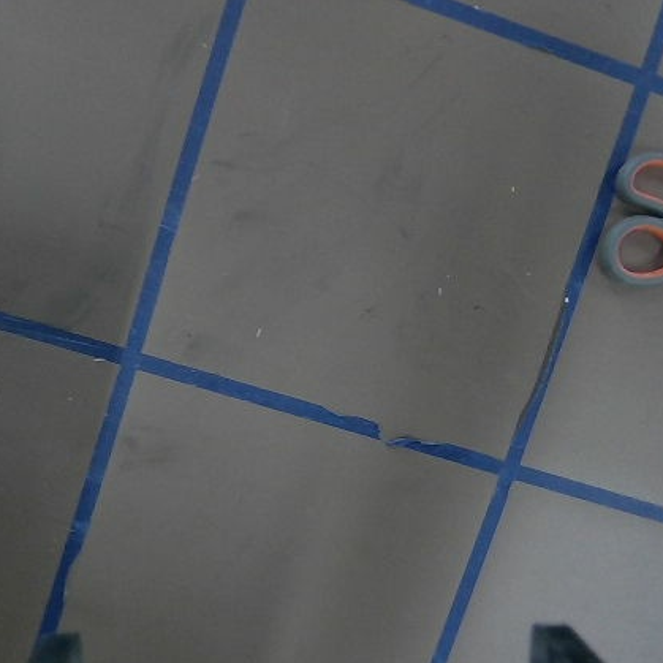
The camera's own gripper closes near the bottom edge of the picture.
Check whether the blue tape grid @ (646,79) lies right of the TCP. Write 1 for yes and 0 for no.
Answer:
1
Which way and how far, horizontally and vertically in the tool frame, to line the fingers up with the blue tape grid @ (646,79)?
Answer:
right by 8.5 inches / up by 8.0 inches
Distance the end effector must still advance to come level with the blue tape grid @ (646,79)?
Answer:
11.2 inches
